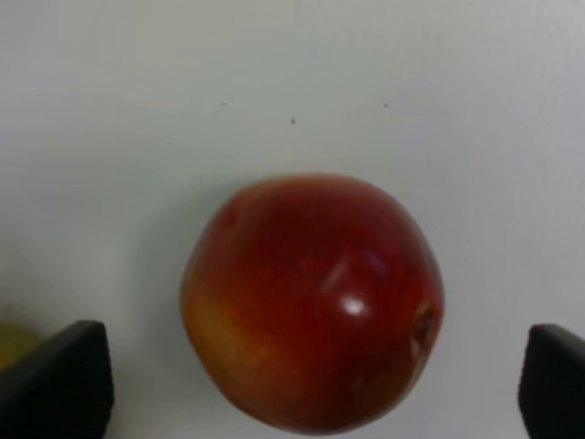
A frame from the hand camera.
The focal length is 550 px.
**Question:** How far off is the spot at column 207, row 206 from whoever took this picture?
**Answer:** 19.8 cm

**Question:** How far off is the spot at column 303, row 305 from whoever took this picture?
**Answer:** 13.1 cm

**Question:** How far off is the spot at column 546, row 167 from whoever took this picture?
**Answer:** 18.9 cm

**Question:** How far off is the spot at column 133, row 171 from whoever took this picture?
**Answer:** 19.6 cm

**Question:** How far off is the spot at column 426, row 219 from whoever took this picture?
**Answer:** 19.7 cm

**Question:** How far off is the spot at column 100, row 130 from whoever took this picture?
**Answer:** 19.2 cm

